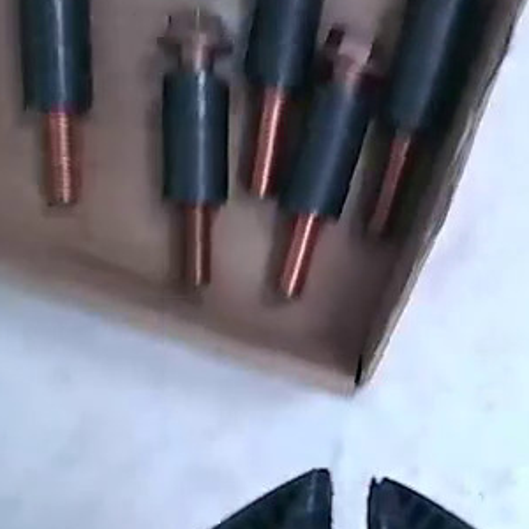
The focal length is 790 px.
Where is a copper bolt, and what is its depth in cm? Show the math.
Position in the image: (62, 152)
Edges: (61, 111), (61, 205)
Size in pixels = 205 - 111 = 94 px
Real size ≈ 2.4 cm
Depth = focal length × real size / size in pixels = 790 × 2.4 / 94 = 20.2 cm
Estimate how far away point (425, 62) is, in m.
0.199
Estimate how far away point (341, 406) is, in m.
0.237
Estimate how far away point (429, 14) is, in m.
0.196
